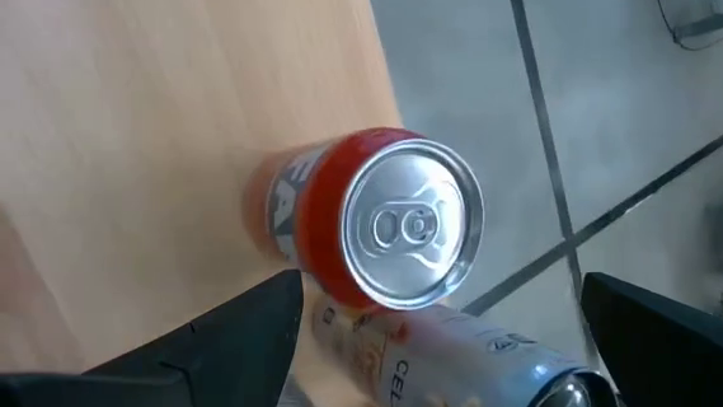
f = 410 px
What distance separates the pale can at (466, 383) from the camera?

It's roughly 133 millimetres from the lens.

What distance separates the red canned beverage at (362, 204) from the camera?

It's roughly 119 millimetres from the lens.

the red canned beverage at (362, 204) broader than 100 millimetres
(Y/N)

N

